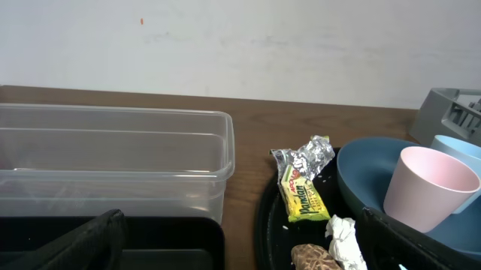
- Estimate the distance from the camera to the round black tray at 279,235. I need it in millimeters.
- 277 mm or so.
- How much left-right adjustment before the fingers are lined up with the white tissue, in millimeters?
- 95 mm to the right, more or less.
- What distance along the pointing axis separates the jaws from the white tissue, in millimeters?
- 83 mm.
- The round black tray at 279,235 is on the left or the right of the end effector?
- Hmm, right.
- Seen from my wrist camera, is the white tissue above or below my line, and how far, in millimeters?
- A correction of 123 mm down.
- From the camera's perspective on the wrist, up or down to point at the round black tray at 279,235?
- Looks like down.
